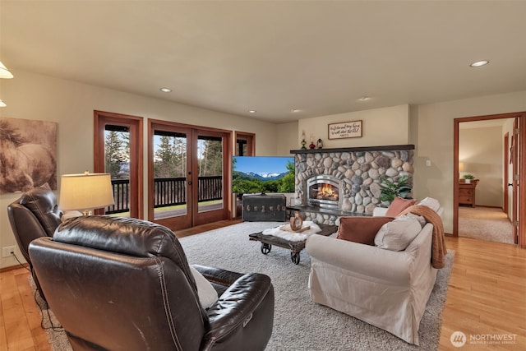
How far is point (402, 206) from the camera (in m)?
3.035
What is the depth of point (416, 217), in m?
2.166
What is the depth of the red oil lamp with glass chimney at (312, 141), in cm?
556.6
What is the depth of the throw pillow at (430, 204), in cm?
277.1
